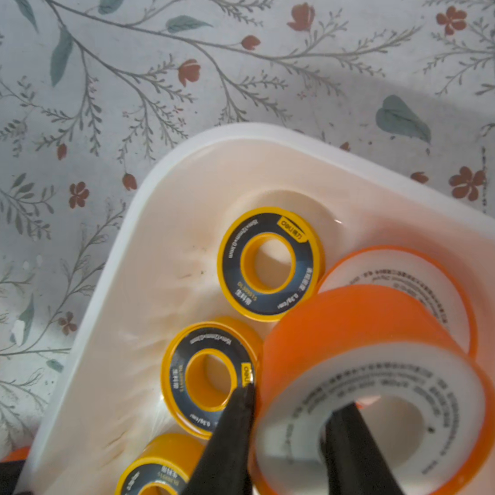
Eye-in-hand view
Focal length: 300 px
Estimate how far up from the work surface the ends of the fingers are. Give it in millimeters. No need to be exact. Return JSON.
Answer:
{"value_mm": 73}
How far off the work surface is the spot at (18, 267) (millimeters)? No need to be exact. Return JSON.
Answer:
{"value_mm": 0}
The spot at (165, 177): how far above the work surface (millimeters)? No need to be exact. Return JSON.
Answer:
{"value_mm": 65}
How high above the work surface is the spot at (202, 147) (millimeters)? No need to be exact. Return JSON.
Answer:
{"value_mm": 66}
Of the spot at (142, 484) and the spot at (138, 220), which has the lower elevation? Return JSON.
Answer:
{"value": "spot at (142, 484)"}
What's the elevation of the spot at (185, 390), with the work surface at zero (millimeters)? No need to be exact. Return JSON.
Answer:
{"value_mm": 23}
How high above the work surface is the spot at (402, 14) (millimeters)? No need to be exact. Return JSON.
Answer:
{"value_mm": 0}
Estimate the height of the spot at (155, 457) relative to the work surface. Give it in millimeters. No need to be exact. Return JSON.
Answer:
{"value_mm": 21}
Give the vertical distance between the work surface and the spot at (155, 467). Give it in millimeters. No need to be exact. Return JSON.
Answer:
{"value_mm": 21}
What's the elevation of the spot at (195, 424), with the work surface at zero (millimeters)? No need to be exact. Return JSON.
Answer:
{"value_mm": 22}
